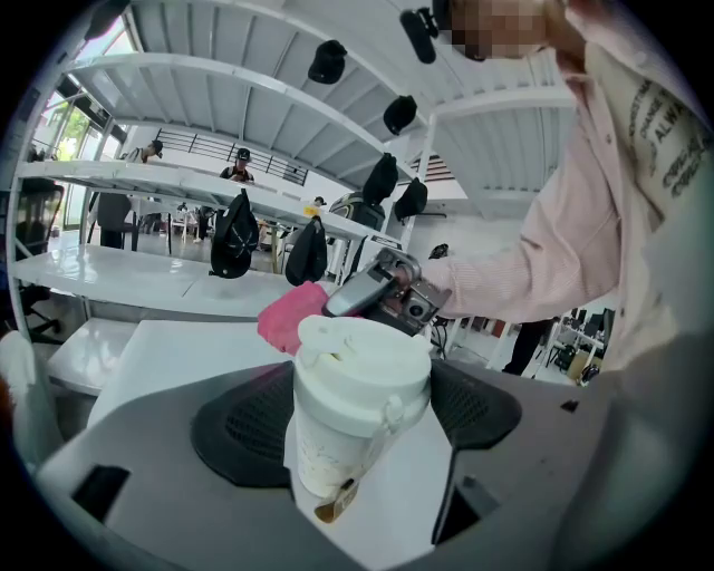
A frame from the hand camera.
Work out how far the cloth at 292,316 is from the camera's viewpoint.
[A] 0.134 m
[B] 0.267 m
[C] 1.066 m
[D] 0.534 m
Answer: A
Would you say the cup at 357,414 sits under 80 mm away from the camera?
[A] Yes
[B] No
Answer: A
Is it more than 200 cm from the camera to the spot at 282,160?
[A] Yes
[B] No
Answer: B
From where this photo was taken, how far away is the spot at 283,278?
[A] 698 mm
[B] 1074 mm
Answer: B
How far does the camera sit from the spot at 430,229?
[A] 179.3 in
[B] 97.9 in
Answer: A
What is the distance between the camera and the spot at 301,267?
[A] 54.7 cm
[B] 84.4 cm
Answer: A
